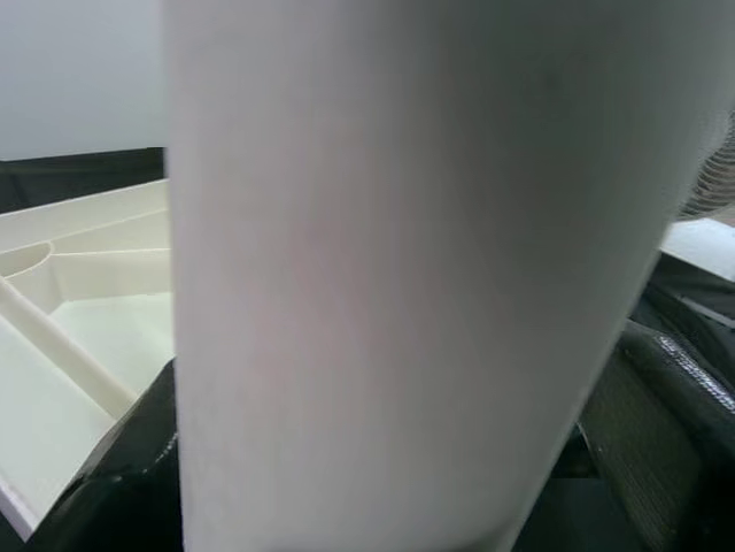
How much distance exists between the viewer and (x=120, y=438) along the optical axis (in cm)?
6.3

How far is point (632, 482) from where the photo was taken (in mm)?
70

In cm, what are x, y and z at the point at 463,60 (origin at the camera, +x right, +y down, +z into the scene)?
(0.8, -1.9, 4.0)

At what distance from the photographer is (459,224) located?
1.79 inches

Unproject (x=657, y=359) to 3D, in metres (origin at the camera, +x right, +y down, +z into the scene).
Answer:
(0.043, 0.012, 0.070)

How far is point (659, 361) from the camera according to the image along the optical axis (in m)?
0.069

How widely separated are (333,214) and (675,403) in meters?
0.056

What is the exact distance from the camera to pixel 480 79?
0.133ft

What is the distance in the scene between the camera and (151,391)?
6.9 cm

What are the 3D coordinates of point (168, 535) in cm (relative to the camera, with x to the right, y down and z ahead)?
(-2.8, 3.6, 6.4)

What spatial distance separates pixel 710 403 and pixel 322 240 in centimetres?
5.8

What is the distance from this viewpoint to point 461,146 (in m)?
0.043

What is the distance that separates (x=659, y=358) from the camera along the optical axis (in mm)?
70

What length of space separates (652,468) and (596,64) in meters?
0.057

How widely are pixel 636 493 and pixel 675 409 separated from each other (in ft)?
0.048

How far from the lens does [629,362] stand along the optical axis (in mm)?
72
